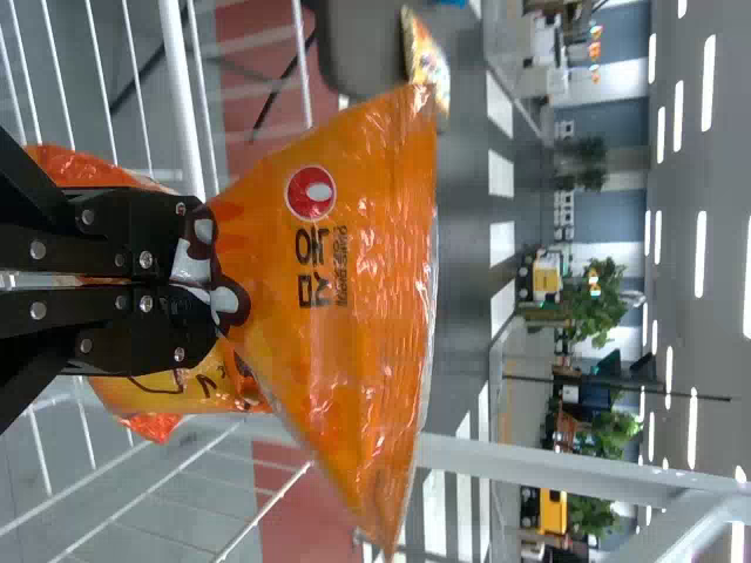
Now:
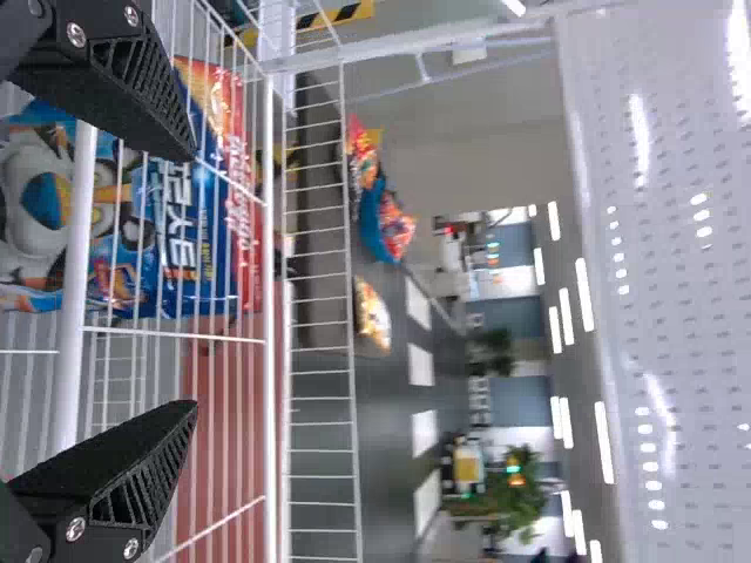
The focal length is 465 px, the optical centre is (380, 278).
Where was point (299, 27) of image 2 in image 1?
out of view
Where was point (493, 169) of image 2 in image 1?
out of view
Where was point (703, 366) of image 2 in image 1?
out of view
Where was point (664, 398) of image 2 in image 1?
out of view
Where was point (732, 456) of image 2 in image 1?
out of view
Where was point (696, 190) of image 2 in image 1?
out of view
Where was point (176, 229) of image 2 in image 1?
out of view
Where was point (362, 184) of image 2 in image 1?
out of view
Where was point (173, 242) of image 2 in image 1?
out of view
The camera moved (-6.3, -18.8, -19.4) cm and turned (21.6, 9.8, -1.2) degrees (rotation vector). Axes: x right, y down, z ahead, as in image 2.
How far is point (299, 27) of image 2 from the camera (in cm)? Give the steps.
Match in image 1: out of view, so can't triangulate
Estimated depth ≈ 200.1 cm
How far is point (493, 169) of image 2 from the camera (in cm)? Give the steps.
Match in image 1: out of view, so can't triangulate
Estimated depth ≈ 188.0 cm
